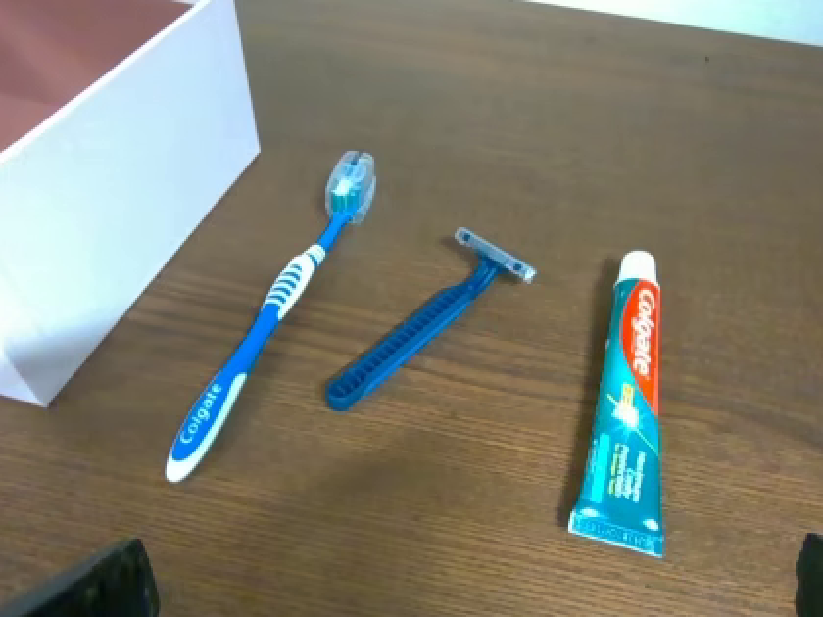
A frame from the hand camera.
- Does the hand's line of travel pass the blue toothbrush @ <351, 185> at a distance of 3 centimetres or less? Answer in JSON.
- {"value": false}
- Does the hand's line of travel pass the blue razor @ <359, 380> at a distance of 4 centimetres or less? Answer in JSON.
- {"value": false}
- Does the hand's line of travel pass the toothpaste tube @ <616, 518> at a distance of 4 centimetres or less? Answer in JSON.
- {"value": false}
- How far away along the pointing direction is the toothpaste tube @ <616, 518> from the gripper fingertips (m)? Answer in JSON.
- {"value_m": 0.111}
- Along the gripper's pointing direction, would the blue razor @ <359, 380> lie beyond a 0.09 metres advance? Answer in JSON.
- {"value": true}
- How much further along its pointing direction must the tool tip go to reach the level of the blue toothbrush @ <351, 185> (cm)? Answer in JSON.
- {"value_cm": 25.9}
